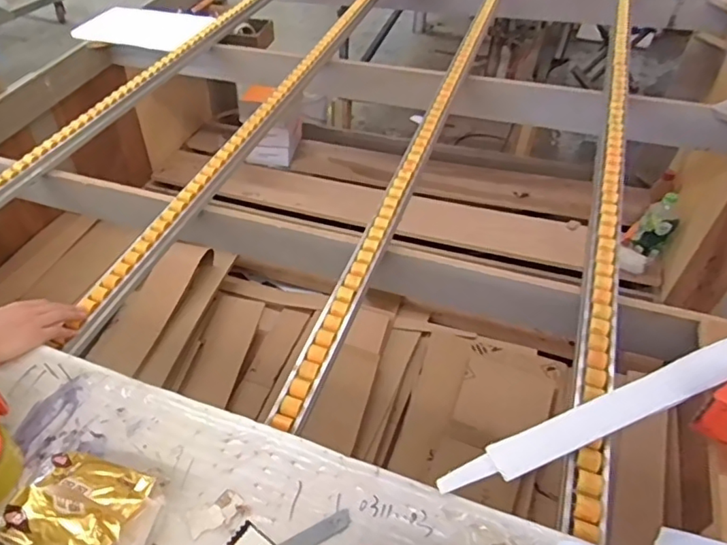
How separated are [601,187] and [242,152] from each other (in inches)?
26.43

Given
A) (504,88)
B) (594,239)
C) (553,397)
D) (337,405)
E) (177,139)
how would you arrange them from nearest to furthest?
1. (594,239)
2. (337,405)
3. (553,397)
4. (504,88)
5. (177,139)

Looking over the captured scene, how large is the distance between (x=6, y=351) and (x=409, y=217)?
154.6cm

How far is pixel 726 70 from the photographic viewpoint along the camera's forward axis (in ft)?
5.600

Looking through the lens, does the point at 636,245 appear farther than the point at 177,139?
No

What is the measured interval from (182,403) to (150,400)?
0.041m

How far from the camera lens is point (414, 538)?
1.796 ft

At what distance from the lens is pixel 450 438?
1230mm

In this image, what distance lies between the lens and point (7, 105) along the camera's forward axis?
4.283ft

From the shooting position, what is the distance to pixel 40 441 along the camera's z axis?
0.586 m

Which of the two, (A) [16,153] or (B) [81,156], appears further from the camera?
(B) [81,156]

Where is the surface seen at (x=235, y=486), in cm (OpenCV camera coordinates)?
(-14.0, 23.6, 57.0)

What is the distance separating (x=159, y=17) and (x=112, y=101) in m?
0.502

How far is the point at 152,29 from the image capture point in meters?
1.558

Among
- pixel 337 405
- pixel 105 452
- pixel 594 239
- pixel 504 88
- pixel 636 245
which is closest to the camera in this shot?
pixel 105 452

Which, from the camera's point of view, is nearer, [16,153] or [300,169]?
[16,153]

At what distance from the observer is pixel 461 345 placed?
1443mm

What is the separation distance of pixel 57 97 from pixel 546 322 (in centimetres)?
139.2

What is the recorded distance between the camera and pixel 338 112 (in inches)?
91.87

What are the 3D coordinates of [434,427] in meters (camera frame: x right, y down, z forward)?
(0.152, 0.348, 1.237)

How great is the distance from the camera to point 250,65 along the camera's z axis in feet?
5.168

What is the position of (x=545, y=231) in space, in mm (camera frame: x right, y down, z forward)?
(590, -132, 1947)

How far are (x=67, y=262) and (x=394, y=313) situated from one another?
34.60 inches
